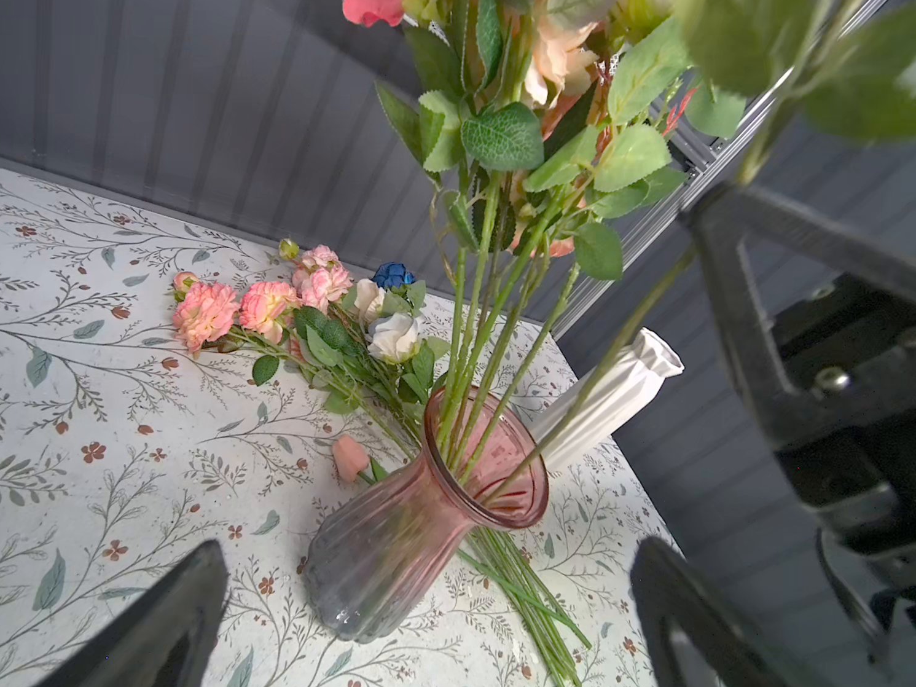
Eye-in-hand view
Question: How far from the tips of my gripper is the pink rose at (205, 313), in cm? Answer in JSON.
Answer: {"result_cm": 39.9}

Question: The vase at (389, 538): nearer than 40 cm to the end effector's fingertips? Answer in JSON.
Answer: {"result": true}

